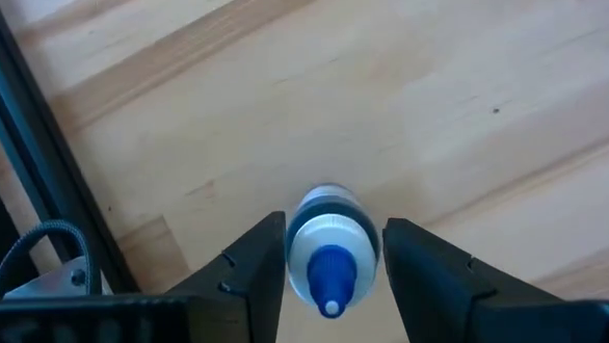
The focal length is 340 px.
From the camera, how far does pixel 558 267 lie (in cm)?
18.8

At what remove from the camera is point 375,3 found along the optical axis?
18.7 centimetres

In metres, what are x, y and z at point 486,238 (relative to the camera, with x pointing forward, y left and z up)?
(0.190, -0.104, -0.038)

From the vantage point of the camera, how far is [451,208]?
0.626 ft

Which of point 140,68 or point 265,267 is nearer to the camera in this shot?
point 265,267

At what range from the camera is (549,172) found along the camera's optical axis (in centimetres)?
18.5

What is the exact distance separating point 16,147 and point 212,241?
12.0 cm

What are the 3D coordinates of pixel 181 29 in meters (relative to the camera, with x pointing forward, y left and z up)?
(0.196, 0.072, 0.083)

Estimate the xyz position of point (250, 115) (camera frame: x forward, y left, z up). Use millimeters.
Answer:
(196, 31, 32)

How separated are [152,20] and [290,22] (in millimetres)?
82

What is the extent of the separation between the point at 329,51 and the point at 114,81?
0.129 m

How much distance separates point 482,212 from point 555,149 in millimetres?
53

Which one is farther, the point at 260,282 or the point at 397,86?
the point at 397,86

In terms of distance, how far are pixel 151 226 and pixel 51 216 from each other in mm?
52

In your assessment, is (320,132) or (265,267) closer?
(265,267)

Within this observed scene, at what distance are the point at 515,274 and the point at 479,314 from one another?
164 millimetres

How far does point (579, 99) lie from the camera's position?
0.182 metres

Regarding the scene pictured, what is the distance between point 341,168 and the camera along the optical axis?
0.637 ft

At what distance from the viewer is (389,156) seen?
19.2cm

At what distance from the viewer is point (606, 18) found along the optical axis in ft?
0.585

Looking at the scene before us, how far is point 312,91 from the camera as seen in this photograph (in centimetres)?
19.3
